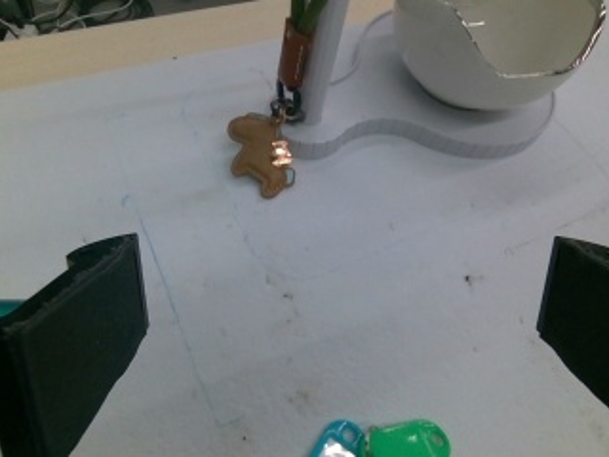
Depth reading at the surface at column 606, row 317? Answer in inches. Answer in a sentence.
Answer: The camera sees the surface at column 606, row 317 at a depth of 3.1 inches.
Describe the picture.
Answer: A gripper's two dark jaws frame a marked white tabletop with a brown figure-shaped charm, a white bowl with a jagged metallic-looking rim on a pale base, and blue and green tags at the bottom edge.
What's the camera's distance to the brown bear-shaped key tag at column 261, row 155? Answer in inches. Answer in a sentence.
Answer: Seen from the camera, the brown bear-shaped key tag at column 261, row 155 lies at a depth of 10.6 inches.
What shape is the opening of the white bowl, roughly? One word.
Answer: Round
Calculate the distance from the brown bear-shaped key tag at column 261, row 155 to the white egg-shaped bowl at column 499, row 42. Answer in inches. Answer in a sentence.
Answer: Measured in 3D, the distance from the brown bear-shaped key tag at column 261, row 155 to the white egg-shaped bowl at column 499, row 42 is 8.2 inches.
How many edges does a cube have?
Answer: A cube has twelve edges.
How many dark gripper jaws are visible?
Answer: Two jaws
